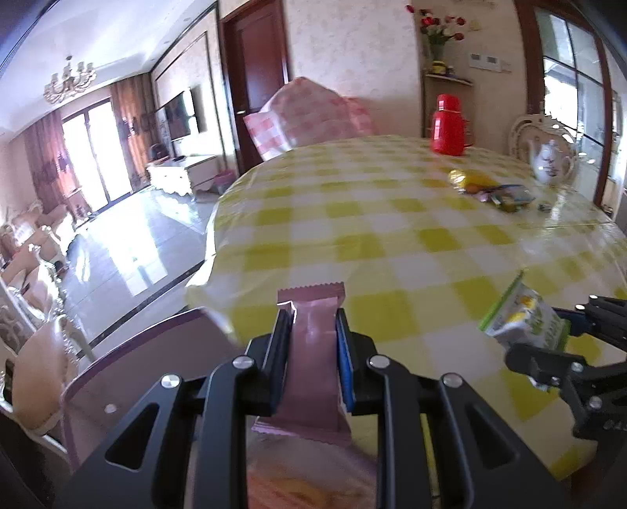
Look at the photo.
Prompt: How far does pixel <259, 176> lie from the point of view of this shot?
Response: The camera is 0.59 meters from pixel <259, 176>.

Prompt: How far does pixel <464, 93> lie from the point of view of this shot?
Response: The camera is 1.09 meters from pixel <464, 93>.

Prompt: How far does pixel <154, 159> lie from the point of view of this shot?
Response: The camera is 3.68 meters from pixel <154, 159>.

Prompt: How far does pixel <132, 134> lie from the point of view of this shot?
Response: The camera is 3.26 meters from pixel <132, 134>.

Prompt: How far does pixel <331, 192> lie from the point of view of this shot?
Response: The camera is 0.45 meters from pixel <331, 192>.

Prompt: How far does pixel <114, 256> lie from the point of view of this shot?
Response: The camera is 1.94 meters from pixel <114, 256>.

